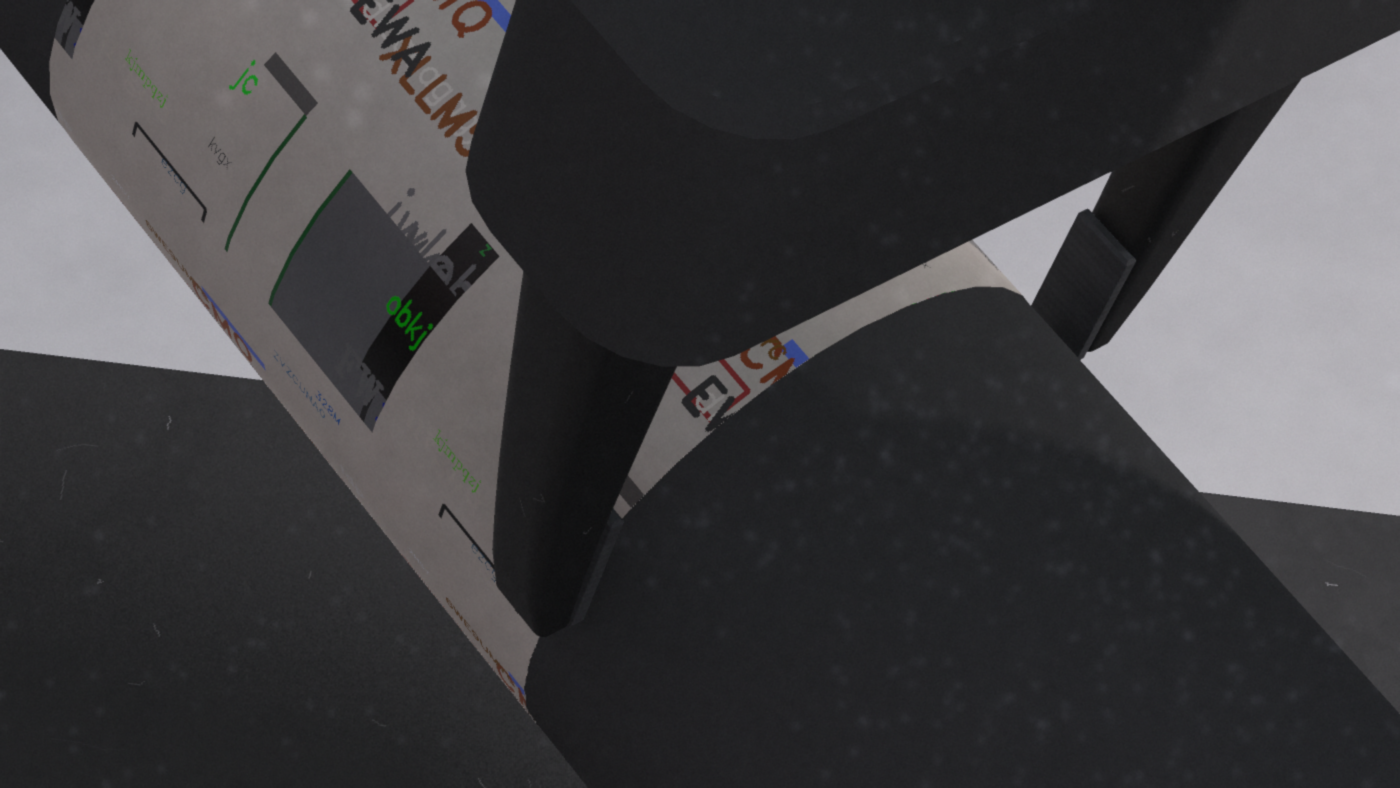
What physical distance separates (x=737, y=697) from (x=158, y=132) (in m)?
0.119

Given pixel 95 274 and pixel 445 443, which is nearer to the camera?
pixel 445 443

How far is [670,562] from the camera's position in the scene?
486 mm

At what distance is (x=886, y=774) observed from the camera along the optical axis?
471 mm

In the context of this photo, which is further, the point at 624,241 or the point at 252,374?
the point at 252,374

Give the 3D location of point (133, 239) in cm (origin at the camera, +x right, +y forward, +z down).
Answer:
(-29.4, 201.3, -8.0)

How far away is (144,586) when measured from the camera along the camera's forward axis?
85.8 centimetres

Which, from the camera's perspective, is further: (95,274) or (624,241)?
(95,274)

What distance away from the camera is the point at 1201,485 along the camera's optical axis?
1.892 metres

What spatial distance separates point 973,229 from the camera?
43.2cm

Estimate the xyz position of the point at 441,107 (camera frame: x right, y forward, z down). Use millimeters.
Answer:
(-34, 508, -38)

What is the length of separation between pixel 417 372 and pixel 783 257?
11.3 cm

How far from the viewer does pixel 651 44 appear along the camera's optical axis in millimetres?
385

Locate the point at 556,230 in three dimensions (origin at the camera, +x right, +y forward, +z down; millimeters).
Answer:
(-15, 407, -17)

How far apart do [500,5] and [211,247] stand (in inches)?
2.14

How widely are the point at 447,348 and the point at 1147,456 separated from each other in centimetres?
9.2

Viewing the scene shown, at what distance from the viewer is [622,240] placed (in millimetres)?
399

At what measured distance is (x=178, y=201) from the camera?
53.3cm

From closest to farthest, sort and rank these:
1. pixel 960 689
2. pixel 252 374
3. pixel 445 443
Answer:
pixel 960 689, pixel 445 443, pixel 252 374

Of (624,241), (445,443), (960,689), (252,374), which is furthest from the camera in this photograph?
(252,374)

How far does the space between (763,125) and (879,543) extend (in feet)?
0.348

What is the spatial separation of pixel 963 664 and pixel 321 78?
0.119m

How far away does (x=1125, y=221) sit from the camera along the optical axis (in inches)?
20.54
